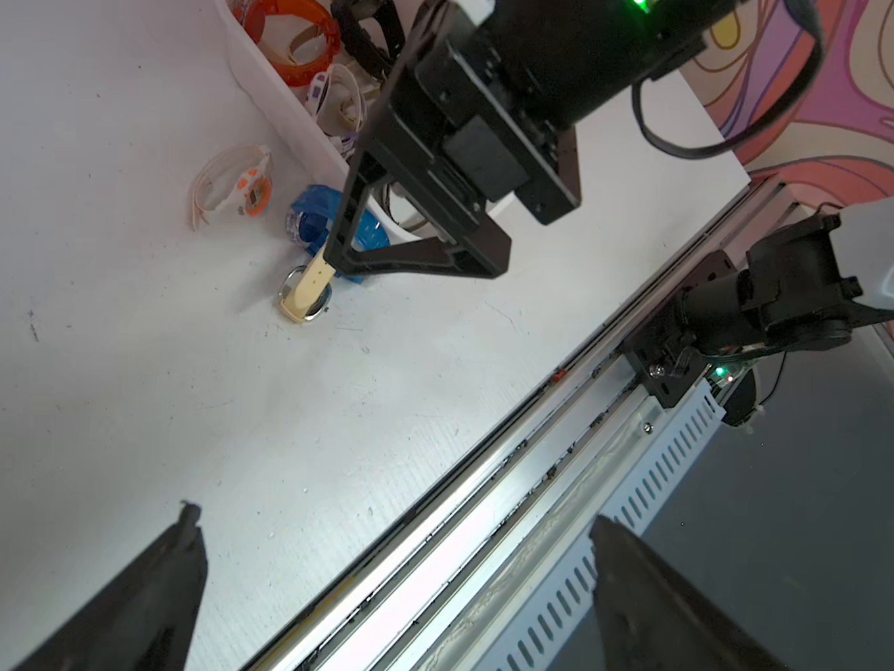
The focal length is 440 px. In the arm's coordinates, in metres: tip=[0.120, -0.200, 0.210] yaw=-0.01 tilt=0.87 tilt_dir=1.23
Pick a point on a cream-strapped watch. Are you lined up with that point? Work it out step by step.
Cream-strapped watch: at (306, 293)
Going straight down, the gripper lands at: (274, 494)
Gap right in the picture ~ 0.003 m
Gap up in the picture ~ 0.107 m
Picture right, in the arm's axes = (cos(yaw), sin(yaw)) = (cos(-0.01), sin(-0.01)) = (1.000, -0.010)
Picture up, in the arm's axes = (-sin(yaw), cos(yaw)) = (0.010, 1.000)
Move = gap right * picture right + gap up * picture up = 0.003 * (1.000, -0.010) + 0.107 * (0.010, 1.000) = (0.004, 0.107) m
New position = tip + move = (0.120, -0.200) + (0.004, 0.107) = (0.124, -0.093) m
Distance to move = sqrt(0.004**2 + 0.107**2) = 0.107 m
Lined up (within 0.02 m)? 0.107 >= 0.02, so no
